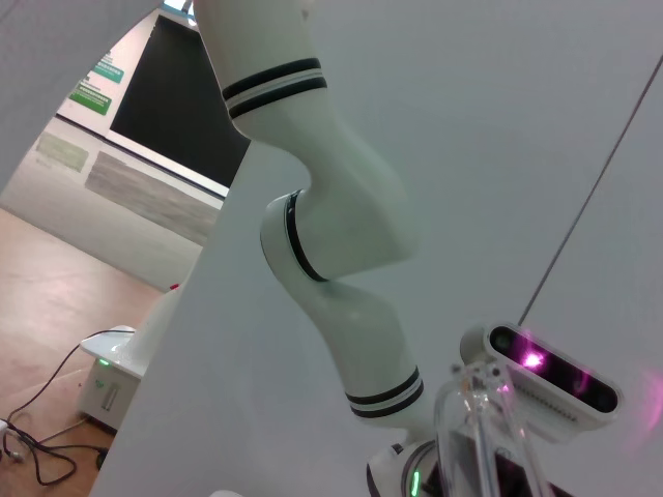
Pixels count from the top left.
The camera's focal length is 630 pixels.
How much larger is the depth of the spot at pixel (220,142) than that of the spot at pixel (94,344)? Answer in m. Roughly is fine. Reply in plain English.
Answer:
The front-to-back separation from the spot at pixel (94,344) back to the spot at pixel (220,142) is 3.9m.
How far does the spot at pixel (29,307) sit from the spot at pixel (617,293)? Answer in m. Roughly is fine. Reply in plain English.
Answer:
The real-world distance between the spot at pixel (617,293) and the spot at pixel (29,307) is approximately 2.5m.
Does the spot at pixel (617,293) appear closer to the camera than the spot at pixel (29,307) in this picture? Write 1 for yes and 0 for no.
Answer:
1
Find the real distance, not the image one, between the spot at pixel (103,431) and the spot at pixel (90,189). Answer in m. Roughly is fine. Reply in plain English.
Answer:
The spot at pixel (103,431) and the spot at pixel (90,189) are 3.2m apart.
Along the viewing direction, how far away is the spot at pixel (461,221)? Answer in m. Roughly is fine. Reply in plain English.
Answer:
The spot at pixel (461,221) has a depth from the camera of 0.7m.
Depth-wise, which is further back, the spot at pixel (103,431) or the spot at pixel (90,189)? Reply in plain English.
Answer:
Of the spot at pixel (103,431) and the spot at pixel (90,189), the camera is farther from the spot at pixel (90,189).
